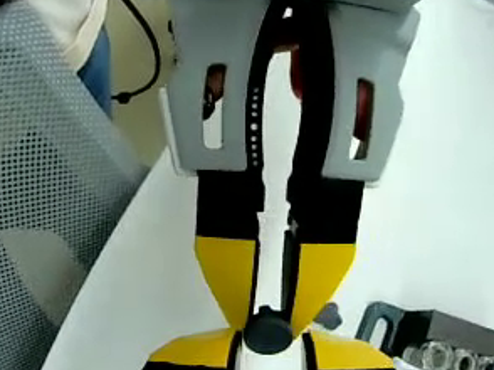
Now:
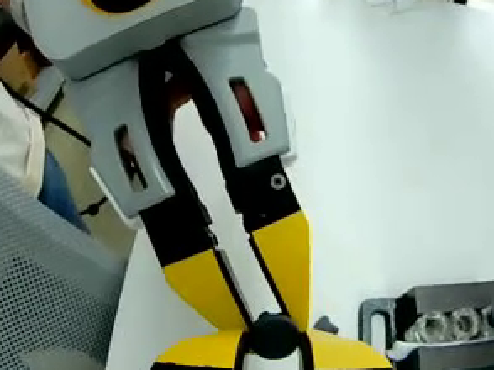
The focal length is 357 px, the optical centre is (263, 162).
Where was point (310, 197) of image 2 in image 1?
hidden
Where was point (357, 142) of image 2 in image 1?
[422, 136]
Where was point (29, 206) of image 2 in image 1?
[65, 79]
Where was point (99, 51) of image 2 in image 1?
moved
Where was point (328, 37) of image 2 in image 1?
[424, 20]
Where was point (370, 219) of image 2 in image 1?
[410, 220]
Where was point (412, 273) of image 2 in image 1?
[429, 291]
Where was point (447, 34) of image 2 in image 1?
out of view
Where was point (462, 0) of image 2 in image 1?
out of view
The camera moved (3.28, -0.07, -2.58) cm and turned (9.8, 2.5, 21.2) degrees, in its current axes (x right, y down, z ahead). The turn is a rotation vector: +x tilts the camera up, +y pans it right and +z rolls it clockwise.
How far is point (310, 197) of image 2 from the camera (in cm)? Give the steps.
Same point in image 1: hidden, so can't triangulate
Depth ≈ 30.4 cm
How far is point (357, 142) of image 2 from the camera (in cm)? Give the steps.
Same point in image 1: (422, 136)
Lens distortion: too large to triangulate
Depth ≈ 34.0 cm
